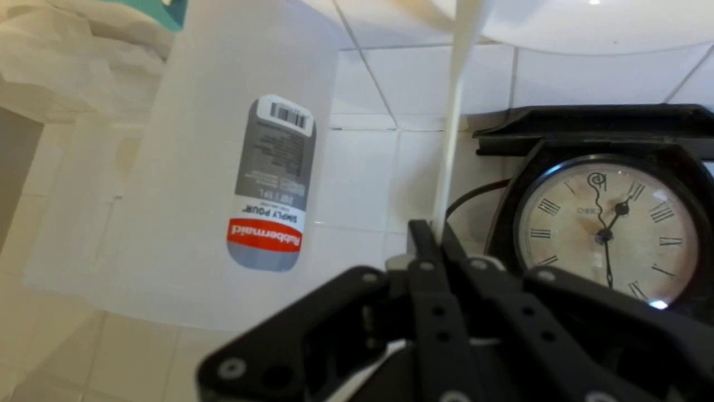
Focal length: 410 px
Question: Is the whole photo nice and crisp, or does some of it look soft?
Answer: It looks somewhat soft and slightly hazy overall, though larger details are still clear.

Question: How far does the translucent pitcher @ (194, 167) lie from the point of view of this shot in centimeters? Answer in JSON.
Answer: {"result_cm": 23.1}

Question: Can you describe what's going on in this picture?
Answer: A black robotic gripper reaches in from the bottom over a white tiled surface, with a thin pale rod-like item at its tip. A cloudy plastic container with a label lies to the left, and a black-framed clock is on the right. Part of a round white object shows at the top.

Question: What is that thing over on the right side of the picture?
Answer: It's an analog clock with a black frame and Roman numerals.

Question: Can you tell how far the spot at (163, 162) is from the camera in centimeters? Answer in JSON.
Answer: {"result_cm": 23.8}

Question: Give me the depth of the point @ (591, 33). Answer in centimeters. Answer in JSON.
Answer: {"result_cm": 22.5}

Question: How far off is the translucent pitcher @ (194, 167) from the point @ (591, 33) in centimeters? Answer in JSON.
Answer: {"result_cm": 23.2}

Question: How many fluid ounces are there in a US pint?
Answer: 16 fluid ounces

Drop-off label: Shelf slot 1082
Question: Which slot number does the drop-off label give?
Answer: Slot 1082

